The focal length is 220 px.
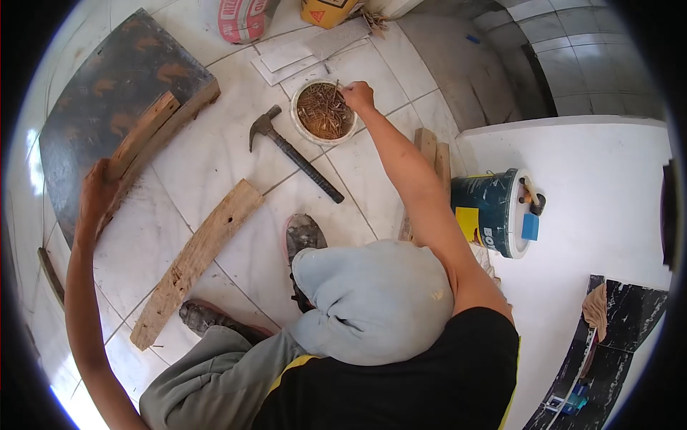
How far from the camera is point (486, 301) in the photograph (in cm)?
16.1

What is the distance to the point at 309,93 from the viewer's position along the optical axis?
53.1 cm

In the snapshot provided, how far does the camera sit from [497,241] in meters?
0.56

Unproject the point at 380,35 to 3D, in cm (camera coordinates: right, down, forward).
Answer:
(14.1, -65.1, 59.3)

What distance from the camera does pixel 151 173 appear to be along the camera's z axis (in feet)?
1.28

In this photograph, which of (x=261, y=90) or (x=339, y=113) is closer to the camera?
(x=261, y=90)

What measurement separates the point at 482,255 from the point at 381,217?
739 millimetres

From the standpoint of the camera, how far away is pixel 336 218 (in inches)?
24.15

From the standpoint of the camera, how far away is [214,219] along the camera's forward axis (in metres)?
0.43

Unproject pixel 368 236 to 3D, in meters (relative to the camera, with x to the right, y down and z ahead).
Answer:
(0.080, 0.063, 0.663)

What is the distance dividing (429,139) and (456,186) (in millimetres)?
194

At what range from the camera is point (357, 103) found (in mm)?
456

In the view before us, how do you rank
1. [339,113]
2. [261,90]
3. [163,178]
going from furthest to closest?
1. [339,113]
2. [261,90]
3. [163,178]

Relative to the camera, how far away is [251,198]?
0.46 meters

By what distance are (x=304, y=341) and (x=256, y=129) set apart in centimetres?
47.3

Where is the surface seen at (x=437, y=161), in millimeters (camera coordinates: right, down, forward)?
(332, -189, 700)

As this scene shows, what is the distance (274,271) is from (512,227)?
2.223 feet

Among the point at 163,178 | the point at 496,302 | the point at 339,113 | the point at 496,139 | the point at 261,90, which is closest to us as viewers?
the point at 496,302

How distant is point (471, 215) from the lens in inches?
25.11

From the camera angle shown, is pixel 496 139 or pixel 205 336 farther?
pixel 496 139

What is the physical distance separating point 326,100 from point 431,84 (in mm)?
503

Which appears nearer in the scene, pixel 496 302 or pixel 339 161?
pixel 496 302

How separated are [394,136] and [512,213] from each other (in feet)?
1.40
